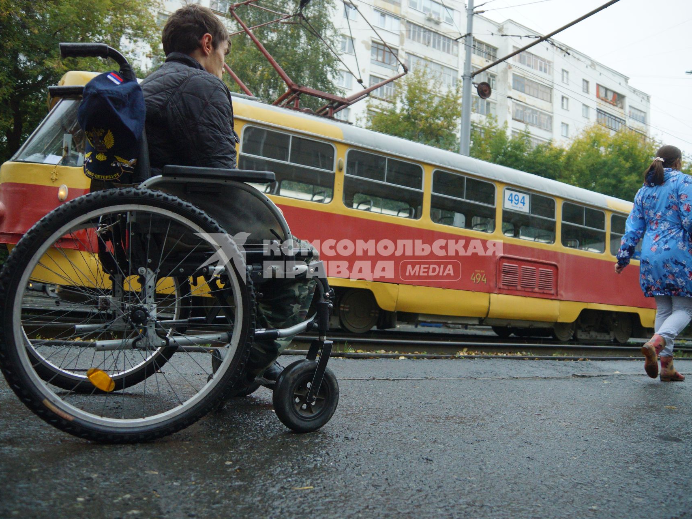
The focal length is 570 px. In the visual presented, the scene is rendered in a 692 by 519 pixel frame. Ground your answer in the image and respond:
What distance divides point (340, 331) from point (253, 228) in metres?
6.37

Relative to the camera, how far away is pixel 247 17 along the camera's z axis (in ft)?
87.0

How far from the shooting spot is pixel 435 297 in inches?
328

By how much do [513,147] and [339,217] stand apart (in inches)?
882

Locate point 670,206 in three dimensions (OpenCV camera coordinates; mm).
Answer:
(2679, -434, 4663)

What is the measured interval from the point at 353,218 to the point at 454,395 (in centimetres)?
452

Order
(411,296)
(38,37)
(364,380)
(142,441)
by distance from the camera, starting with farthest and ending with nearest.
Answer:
(38,37) → (411,296) → (364,380) → (142,441)

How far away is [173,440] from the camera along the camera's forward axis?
1996 mm

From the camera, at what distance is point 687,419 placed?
308cm

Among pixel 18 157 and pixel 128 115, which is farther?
pixel 18 157

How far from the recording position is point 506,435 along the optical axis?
8.22 ft

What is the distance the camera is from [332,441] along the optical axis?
219 centimetres

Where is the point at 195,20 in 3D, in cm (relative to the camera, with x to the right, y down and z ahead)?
(-64, -102, 240)

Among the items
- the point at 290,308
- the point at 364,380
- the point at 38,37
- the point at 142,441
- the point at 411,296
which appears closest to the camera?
the point at 142,441

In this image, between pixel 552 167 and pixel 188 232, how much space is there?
92.3 ft

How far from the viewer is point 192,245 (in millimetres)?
2054

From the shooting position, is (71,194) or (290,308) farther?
(71,194)

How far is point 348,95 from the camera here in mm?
41374

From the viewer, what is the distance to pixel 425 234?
832cm

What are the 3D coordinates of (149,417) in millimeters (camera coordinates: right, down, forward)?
(-654, 526, 1885)

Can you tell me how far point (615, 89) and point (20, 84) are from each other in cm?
5900

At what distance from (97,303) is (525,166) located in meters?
27.8

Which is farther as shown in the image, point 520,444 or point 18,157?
point 18,157
